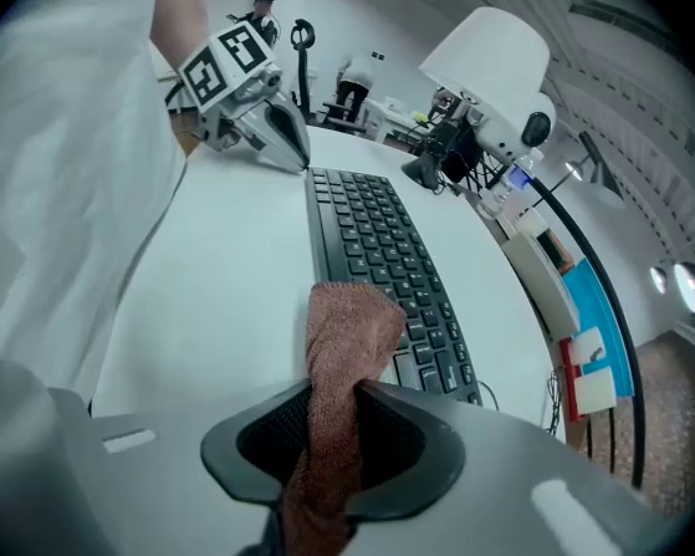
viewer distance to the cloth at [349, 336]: 101 millimeters.
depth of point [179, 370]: 88 millimeters.
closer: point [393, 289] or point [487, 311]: Point [393, 289].
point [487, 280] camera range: 264 millimeters.
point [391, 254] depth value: 180 millimeters.
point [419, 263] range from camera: 190 millimeters.
